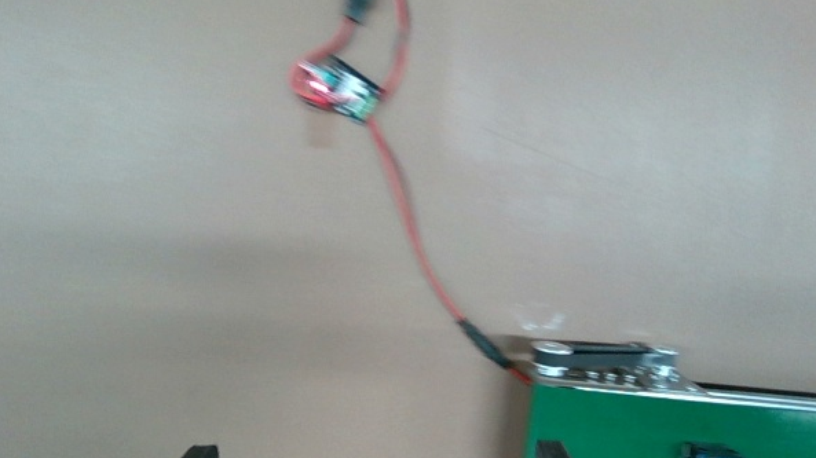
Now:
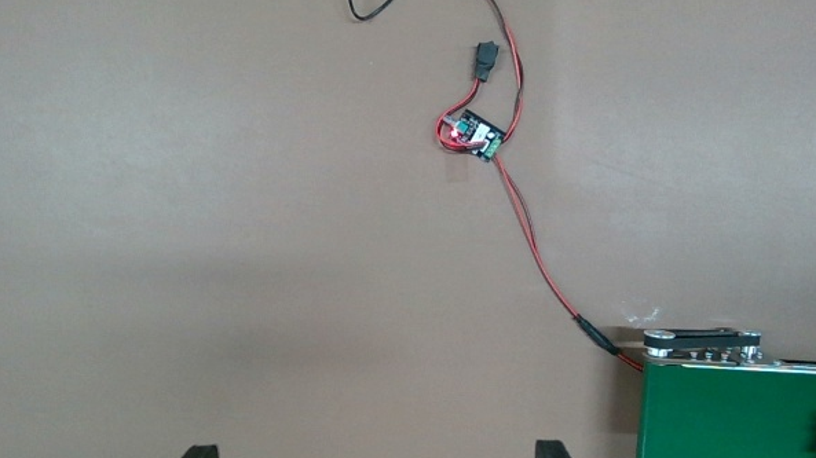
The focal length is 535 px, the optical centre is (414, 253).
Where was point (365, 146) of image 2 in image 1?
[209, 96]
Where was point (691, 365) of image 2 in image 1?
[587, 387]
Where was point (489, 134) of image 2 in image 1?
[361, 89]
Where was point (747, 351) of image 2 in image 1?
[661, 372]
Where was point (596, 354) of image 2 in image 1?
[484, 366]
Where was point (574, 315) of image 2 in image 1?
[459, 319]
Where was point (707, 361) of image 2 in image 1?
[608, 383]
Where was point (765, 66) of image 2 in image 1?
[701, 27]
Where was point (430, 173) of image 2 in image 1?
[288, 135]
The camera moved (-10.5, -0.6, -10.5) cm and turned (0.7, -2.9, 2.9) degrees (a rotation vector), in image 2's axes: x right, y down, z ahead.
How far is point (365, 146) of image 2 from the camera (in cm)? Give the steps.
Same point in image 1: (209, 96)
Lens distortion: small
Corrected for the turn = (209, 96) rotated by (-0.7, 2.9, -2.9) degrees = (233, 115)
Parallax in x = 233 − 365 = -132 px
Pixels from centre = 233 − 414 = -181 px
Depth = (focal length × move right − pixels from centre × move ahead) ÷ parallax = (535 × (-10.5) − (-181) × (-10.5)) ÷ (-132) = (-5617.5 − 1900.5) ÷ (-132) = -7518 ÷ (-132) = 57.0 cm
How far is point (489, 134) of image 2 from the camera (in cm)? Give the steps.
Same point in image 1: (361, 89)
Lens distortion: small
Corrected for the turn = (361, 89) rotated by (-0.7, 2.9, -2.9) degrees = (380, 99)
Parallax in x = 380 − 489 = -109 px
Pixels from centre = 380 − 414 = -34 px
Depth = (focal length × move right − pixels from centre × move ahead) ÷ parallax = (535 × (-10.5) − (-34) × (-10.5)) ÷ (-109) = (-5617.5 − 357) ÷ (-109) = -5974.5 ÷ (-109) = 54.8 cm
